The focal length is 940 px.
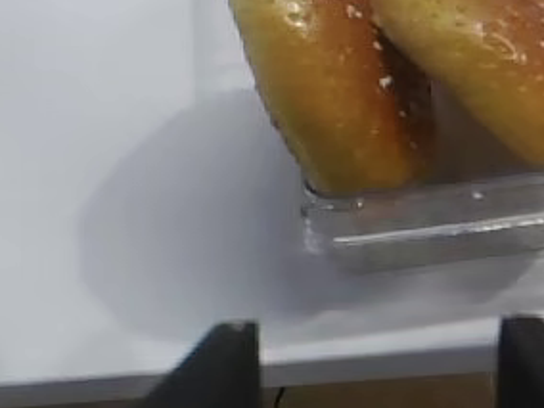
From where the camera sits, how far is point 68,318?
306 mm

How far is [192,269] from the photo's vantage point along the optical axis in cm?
30.9

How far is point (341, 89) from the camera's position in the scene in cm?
24.0

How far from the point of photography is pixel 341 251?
273 millimetres

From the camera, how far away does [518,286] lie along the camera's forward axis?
0.950 ft

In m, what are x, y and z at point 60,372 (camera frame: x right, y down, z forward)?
(-0.064, 0.052, 0.296)

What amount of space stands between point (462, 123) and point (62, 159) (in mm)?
141

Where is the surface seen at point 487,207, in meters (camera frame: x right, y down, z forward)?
(0.059, 0.001, 0.254)

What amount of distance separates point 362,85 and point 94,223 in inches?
4.75

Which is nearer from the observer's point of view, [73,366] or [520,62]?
[520,62]

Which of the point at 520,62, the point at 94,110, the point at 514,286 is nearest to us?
the point at 520,62

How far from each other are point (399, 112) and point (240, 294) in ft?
0.278

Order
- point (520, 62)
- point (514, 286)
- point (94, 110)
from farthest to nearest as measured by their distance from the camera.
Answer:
point (94, 110) → point (514, 286) → point (520, 62)

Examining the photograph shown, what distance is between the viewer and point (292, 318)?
0.295 m

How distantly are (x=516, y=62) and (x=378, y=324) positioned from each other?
0.096 meters

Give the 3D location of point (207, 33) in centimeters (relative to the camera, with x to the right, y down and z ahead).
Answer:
(-2.4, -6.5, 36.4)

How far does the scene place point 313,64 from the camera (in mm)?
237

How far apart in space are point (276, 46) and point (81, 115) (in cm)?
13.4

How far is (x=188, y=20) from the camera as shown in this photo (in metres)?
0.369

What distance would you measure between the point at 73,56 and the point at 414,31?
0.558 ft

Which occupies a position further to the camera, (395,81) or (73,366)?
(73,366)

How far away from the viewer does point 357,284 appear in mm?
297
